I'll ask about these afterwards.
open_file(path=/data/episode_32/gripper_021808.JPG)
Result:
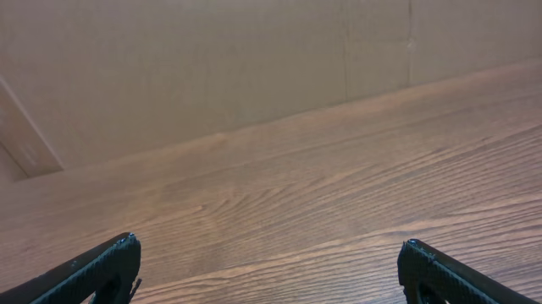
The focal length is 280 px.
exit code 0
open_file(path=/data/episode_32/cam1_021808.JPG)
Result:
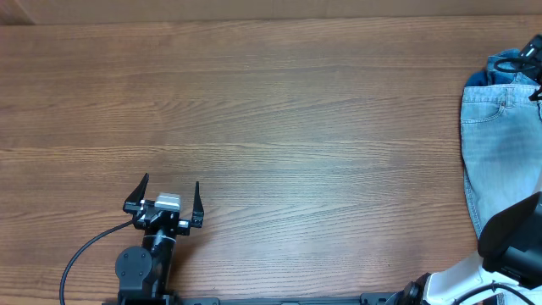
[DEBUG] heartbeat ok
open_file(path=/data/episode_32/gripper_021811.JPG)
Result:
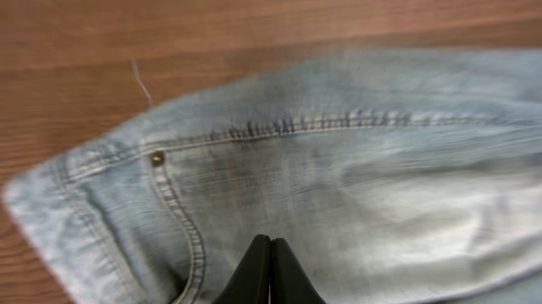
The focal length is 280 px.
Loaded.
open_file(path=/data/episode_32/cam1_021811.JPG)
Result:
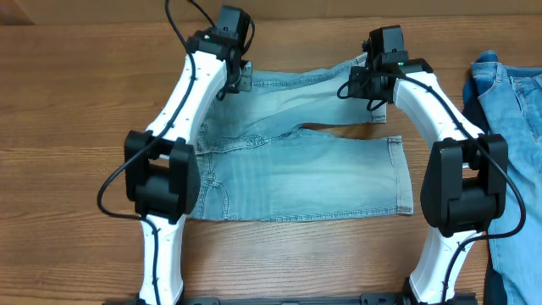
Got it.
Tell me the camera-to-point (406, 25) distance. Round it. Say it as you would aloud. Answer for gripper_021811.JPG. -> Seventeen centimetres.
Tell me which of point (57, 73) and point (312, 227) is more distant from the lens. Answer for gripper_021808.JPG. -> Point (57, 73).
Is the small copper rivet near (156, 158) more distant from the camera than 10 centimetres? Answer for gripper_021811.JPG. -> Yes.
